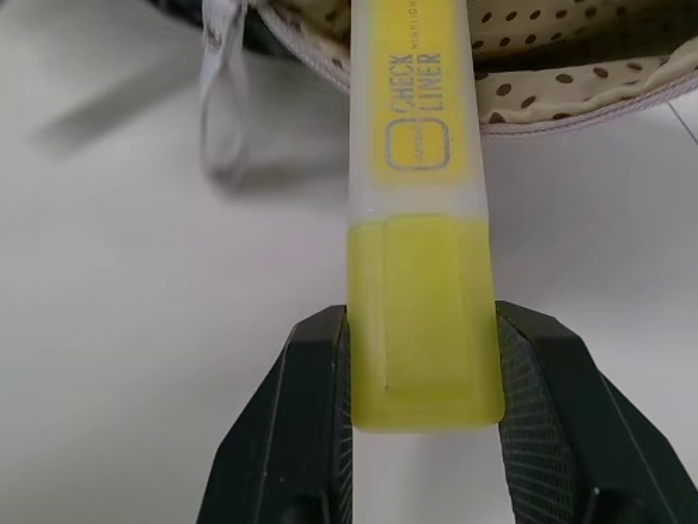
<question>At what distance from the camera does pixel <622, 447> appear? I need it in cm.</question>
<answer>6.1 centimetres.</answer>
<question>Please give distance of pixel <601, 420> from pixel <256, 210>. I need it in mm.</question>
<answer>132 millimetres.</answer>
